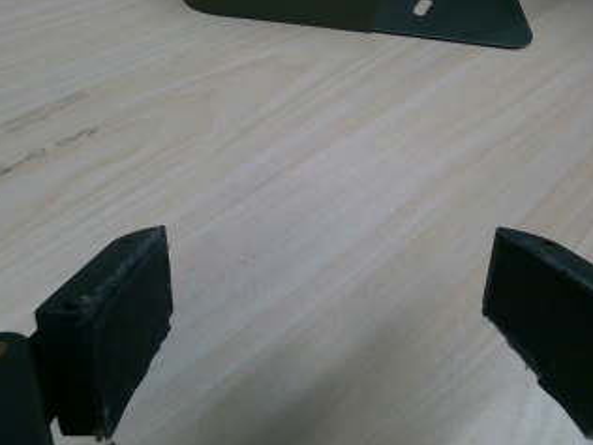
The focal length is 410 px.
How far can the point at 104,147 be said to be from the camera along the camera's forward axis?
0.595 feet

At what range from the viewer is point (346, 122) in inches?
7.96

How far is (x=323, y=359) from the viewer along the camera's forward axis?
0.458 feet

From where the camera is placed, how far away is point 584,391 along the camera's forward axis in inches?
2.90

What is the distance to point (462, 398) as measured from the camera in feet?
0.45

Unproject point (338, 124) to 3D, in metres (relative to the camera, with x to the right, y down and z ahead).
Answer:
(0.021, -0.048, 0.201)

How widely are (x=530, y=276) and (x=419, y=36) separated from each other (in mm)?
204

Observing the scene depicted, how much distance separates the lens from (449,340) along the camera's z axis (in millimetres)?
147

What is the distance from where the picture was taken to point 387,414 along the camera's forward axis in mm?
132

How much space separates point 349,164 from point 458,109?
74 millimetres

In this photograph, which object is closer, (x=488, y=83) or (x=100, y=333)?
(x=100, y=333)

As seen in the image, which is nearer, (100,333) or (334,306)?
(100,333)

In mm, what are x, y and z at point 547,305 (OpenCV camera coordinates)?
(50, 16, 81)

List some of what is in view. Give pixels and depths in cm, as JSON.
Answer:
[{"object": "tray", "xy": [458, 19], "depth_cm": 25.8}]

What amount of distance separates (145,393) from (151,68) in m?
0.16

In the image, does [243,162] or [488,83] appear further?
[488,83]

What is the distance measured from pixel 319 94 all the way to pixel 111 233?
0.12 m

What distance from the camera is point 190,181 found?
175 mm
